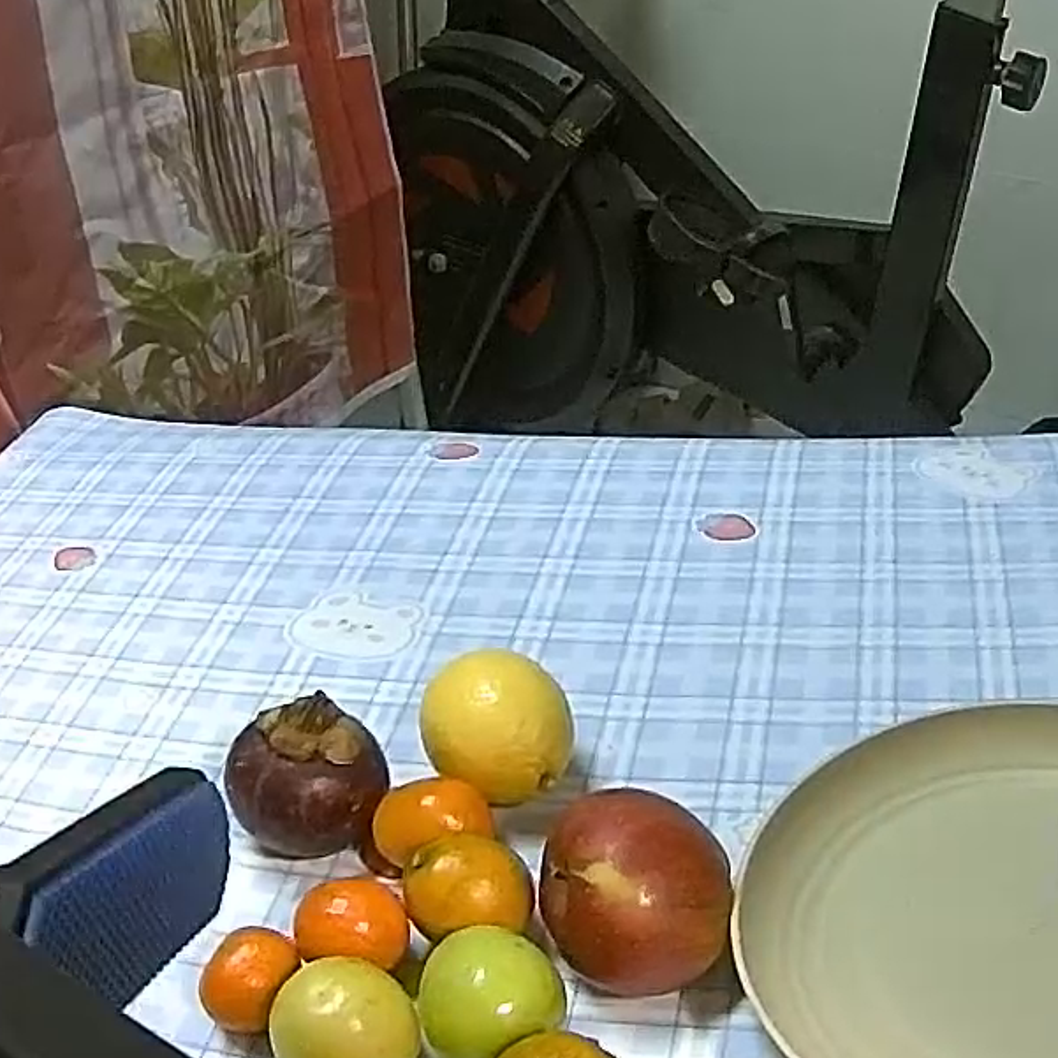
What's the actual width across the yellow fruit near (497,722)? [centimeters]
6.0 centimeters
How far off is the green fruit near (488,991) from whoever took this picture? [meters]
0.374 meters
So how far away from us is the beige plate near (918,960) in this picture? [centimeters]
40.9 centimeters
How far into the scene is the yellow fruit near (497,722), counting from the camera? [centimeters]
47.2 centimeters
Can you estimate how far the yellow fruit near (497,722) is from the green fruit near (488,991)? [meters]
0.117 meters
